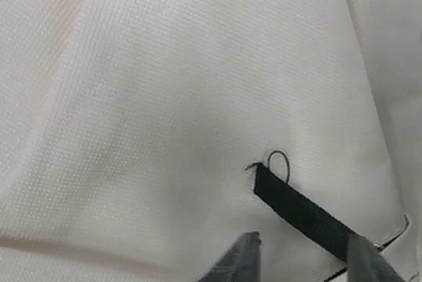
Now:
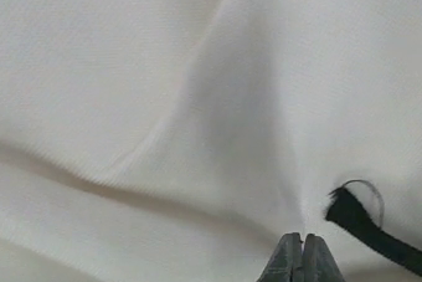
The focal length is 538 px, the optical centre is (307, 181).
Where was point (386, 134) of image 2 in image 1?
[313, 151]
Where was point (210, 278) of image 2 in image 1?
out of view
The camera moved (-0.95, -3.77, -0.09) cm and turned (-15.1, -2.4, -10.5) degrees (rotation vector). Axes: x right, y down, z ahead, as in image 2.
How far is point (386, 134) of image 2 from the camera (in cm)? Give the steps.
Same point in image 1: (313, 151)
Lens distortion: small
Without the rotation = (313, 151) rotated by (15.1, 2.4, 10.5) degrees = (356, 8)
Shift in y = 8 - 134 = -126 px
Pixels from centre = 8 - 181 = -173 px
Depth = (focal length × move down - pixels from centre × move ahead) / shift = (538 × (-3.77) - (-173) × (-0.09)) / (-126) = (-2028.26 - 15.57) / (-126) = -2043.83 / (-126) = 16.2 cm
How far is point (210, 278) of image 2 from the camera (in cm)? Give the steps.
Same point in image 1: out of view, so can't triangulate
Estimated depth ≈ 17.1 cm
